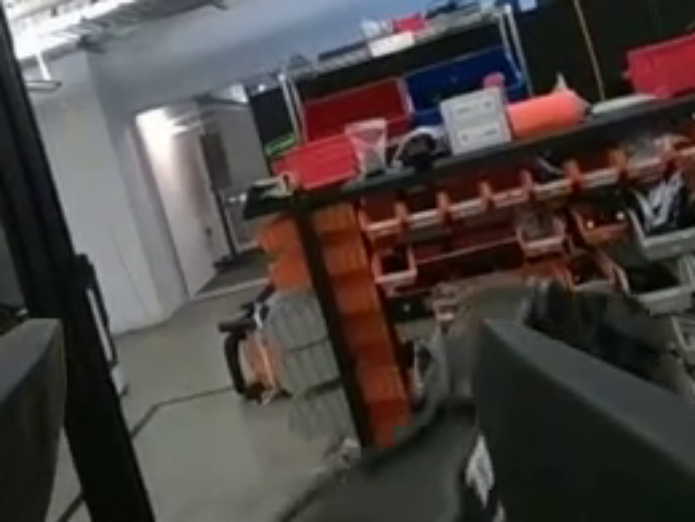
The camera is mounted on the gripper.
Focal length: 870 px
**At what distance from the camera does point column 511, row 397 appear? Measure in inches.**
4.0

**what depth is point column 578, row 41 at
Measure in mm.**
4510

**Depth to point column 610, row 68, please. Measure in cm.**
447.7

